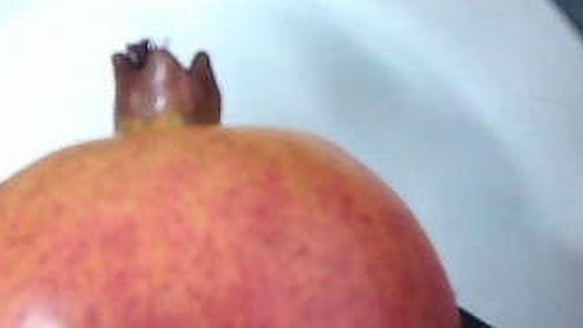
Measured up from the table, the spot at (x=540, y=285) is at 0.0 centimetres.
